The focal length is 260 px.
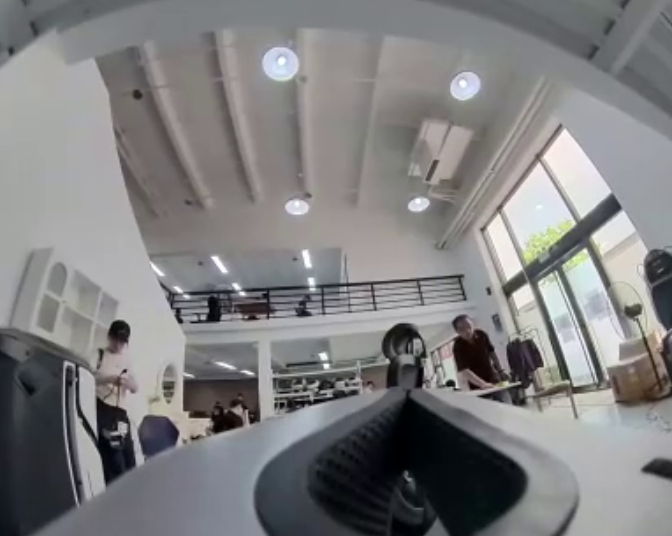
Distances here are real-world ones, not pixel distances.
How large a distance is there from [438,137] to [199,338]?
6597mm

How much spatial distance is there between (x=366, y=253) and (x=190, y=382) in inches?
234.71

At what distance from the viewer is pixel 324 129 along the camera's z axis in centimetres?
546.5

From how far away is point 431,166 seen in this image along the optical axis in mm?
4704

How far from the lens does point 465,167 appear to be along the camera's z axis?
5.72 metres

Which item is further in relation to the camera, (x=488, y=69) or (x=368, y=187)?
(x=368, y=187)

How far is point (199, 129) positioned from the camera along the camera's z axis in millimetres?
5151

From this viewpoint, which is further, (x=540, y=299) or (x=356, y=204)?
(x=356, y=204)

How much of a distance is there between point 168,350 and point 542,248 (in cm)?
674.9

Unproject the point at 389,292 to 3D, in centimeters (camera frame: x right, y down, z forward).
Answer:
(134.7, 63.7, 665.3)

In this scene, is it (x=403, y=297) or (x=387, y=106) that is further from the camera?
(x=403, y=297)

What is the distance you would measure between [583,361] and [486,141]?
16.552 feet

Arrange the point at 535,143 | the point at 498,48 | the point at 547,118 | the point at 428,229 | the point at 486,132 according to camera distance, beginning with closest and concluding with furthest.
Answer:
the point at 498,48 < the point at 547,118 < the point at 535,143 < the point at 486,132 < the point at 428,229

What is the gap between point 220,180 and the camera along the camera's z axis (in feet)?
21.10

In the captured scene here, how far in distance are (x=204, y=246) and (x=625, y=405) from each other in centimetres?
849.2

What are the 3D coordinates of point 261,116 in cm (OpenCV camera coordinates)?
(-167.4, -311.1, 520.5)

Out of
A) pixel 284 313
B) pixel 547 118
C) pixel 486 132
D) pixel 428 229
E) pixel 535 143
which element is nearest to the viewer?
pixel 547 118

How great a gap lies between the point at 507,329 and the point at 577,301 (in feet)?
5.80

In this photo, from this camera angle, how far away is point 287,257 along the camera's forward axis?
23.746 ft

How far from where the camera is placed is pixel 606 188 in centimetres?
266.3

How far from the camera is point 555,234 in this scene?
3.90 m

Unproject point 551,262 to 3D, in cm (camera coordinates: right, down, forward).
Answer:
(406.5, -8.9, 397.6)

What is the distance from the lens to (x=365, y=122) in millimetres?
5286
